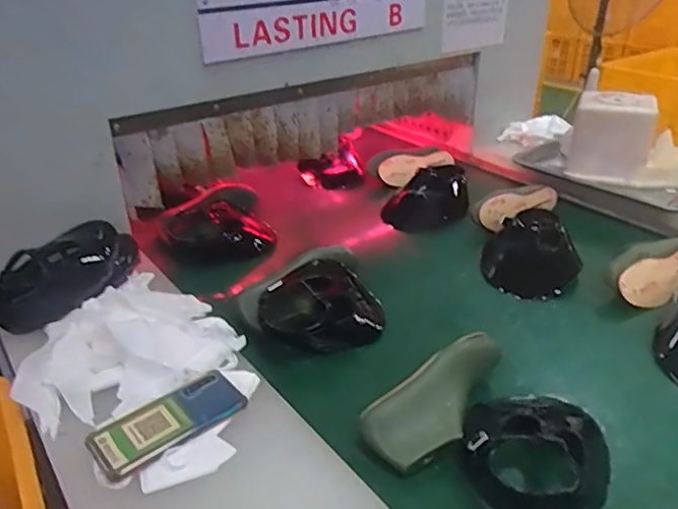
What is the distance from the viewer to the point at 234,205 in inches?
49.28

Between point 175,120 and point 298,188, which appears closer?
point 175,120

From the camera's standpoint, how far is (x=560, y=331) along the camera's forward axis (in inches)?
35.28

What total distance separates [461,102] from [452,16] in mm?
219

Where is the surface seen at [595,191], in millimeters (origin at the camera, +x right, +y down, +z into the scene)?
(546, -133, 1251)

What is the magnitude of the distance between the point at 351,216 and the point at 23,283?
0.809 m

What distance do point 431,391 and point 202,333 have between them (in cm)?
30.3

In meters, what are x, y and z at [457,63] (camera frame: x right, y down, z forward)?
(0.271, -0.435, 1.339)

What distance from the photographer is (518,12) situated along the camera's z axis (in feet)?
4.448

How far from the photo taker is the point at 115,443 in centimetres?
62.1

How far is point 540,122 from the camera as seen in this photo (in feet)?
4.819

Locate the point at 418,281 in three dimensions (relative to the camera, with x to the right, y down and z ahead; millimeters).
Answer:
(135, 46, 1002)

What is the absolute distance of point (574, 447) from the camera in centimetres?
62.2

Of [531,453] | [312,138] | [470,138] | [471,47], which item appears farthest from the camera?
[470,138]

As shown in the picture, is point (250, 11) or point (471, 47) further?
point (471, 47)

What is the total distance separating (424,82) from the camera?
1.313m

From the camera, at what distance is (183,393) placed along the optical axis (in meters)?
0.683

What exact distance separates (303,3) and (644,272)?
750 millimetres

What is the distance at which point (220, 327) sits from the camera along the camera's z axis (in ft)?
2.566

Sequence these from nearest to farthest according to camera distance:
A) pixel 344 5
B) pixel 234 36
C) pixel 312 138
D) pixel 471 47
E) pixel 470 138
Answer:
pixel 234 36, pixel 344 5, pixel 312 138, pixel 471 47, pixel 470 138

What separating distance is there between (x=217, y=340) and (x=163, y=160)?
1.394 ft

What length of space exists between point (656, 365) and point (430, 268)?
38.0cm

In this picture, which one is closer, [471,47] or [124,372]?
[124,372]
